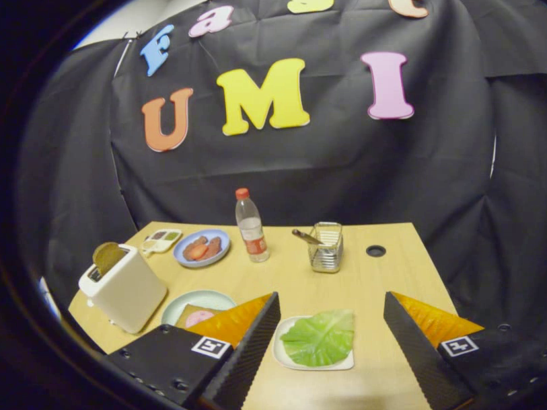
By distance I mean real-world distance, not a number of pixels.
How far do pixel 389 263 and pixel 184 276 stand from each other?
0.564m

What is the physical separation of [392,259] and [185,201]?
89.8 cm

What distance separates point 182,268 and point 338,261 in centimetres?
46.7

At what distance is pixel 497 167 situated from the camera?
43.2 cm

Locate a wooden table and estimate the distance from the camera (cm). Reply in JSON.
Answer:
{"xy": [362, 276], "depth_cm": 44.1}

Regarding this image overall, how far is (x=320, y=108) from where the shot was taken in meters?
0.659

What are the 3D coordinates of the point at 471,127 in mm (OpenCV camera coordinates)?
(664, -325, 470)

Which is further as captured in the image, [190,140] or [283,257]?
[190,140]

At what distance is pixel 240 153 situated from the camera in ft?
2.689

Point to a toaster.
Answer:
[124, 288]

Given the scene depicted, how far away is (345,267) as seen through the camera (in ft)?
1.606

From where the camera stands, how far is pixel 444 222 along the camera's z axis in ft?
2.149

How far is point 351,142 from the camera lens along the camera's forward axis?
0.671 metres

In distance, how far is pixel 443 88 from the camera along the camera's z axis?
1.523 feet

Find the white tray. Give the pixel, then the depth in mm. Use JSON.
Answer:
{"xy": [283, 357], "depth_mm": 280}

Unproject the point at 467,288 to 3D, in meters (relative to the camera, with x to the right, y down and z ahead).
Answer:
(0.799, 0.444, 0.584)

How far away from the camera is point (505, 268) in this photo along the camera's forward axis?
372 millimetres

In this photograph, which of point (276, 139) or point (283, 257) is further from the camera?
point (276, 139)

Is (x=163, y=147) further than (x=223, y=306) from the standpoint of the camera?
Yes

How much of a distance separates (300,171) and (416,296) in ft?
1.959
